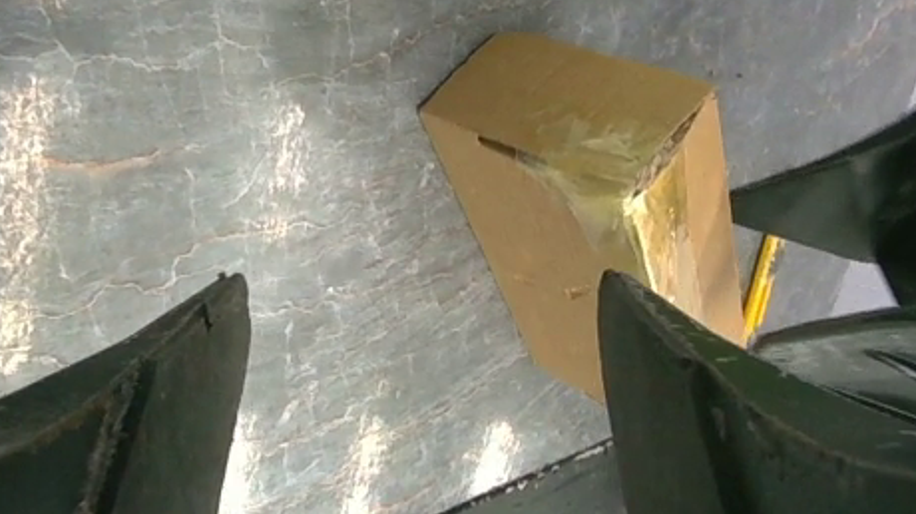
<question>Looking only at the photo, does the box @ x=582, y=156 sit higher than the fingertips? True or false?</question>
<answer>true</answer>
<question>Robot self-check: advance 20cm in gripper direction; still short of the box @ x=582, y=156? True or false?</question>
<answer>false</answer>
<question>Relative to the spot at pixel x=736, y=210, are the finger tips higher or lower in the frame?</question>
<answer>lower</answer>
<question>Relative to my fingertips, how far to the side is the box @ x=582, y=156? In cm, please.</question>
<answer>right: 4.8</answer>
